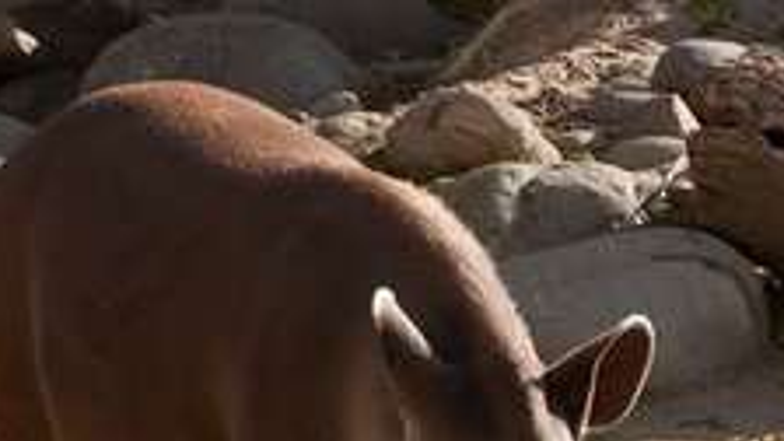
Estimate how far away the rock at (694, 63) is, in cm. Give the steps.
Endpoints: (652, 84), (747, 46)
Physical size ≈ 43.0 cm
Size in the image = √((747 - 652)² + (84 - 46)²) = 102 px
Focal length ≈ 3840 px
Distance from the camera = focal length · physical size / size in the image = 3840 · 43.0 / 102 = 1618.8 cm
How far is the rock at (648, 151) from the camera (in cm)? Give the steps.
Endpoints: (599, 159), (686, 148)
Physical size ≈ 36.2 cm
Size in the image = √((686 - 599)² + (159 - 148)²) = 88 px
Distance from the camera = focal length · physical size / size in the image = 3840 · 36.2 / 88 = 1579.6 cm
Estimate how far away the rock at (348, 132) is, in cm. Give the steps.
Endpoints: (312, 125), (392, 125)
Physical size ≈ 33.8 cm
Size in the image = 392 - 312 = 80 px
Distance from the camera = focal length · physical size / size in the image = 3840 · 33.8 / 80 = 1622.4 cm
